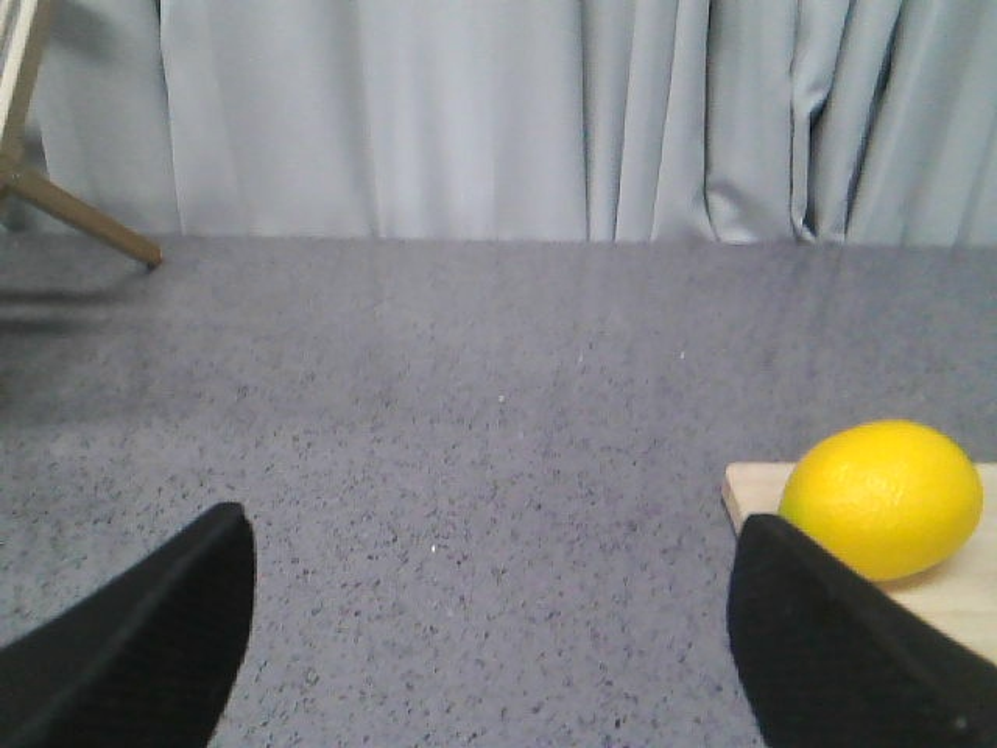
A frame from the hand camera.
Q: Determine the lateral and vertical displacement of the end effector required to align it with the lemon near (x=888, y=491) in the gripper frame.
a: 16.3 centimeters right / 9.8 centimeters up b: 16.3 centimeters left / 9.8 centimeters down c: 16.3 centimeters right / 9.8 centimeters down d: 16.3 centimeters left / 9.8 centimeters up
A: c
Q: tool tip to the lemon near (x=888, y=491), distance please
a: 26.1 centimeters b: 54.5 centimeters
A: a
